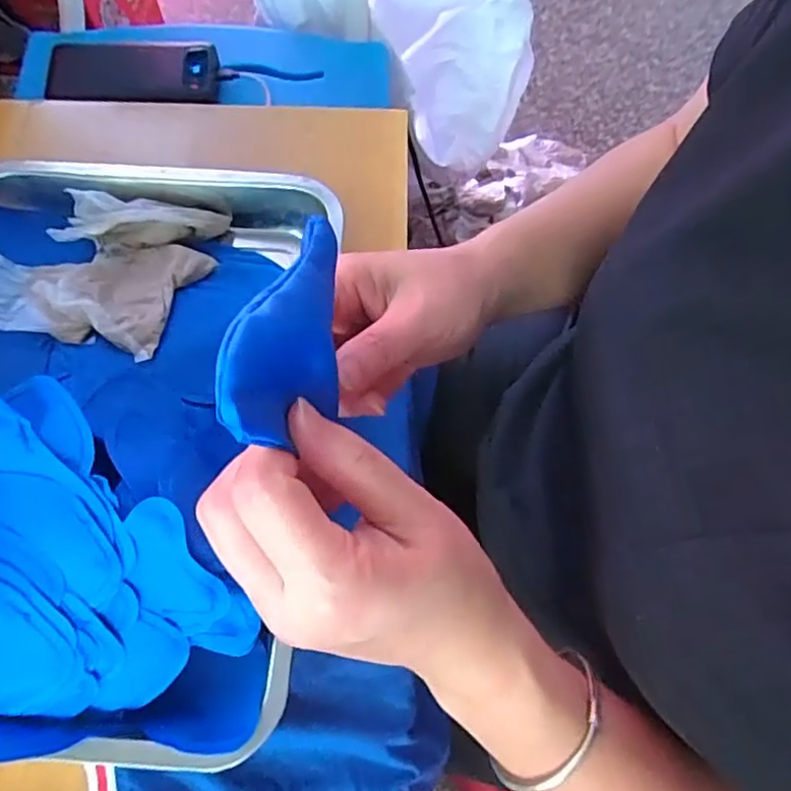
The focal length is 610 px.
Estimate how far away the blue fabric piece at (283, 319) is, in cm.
18.8
